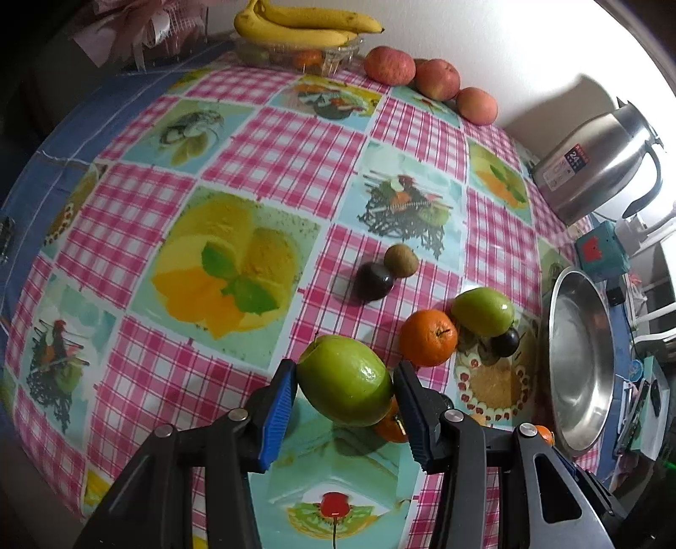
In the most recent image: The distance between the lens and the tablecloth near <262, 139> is 20.5 cm.
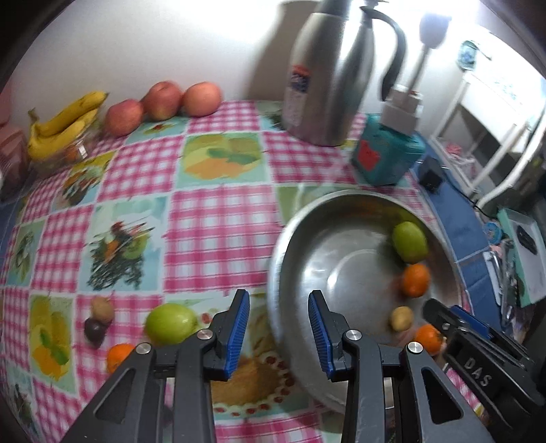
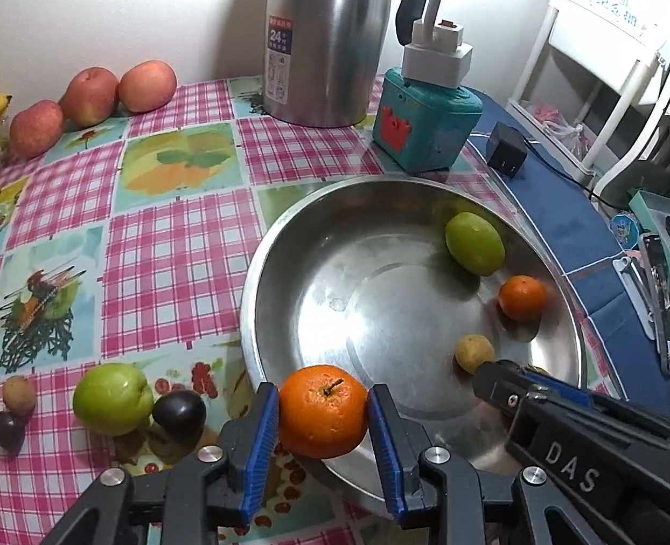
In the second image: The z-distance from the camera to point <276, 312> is 14.7 cm.
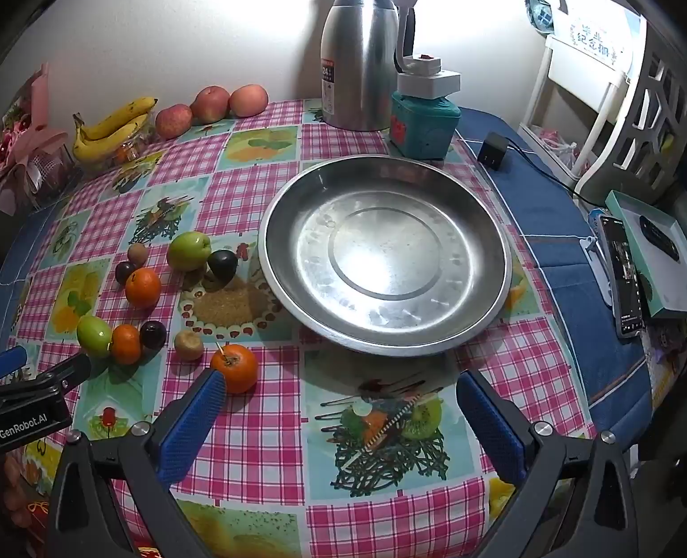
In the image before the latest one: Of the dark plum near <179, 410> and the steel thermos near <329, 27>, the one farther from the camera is the steel thermos.
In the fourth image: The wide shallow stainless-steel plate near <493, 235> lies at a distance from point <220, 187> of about 32.2 cm.
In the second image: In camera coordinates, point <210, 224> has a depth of 20.9 cm.
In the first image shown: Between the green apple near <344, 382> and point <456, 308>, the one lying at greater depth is point <456, 308>.
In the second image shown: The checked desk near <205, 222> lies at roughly 21.0 cm from the camera.
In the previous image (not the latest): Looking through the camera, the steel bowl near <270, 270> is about 18.4 cm away.
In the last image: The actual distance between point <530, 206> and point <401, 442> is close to 34.8 cm.
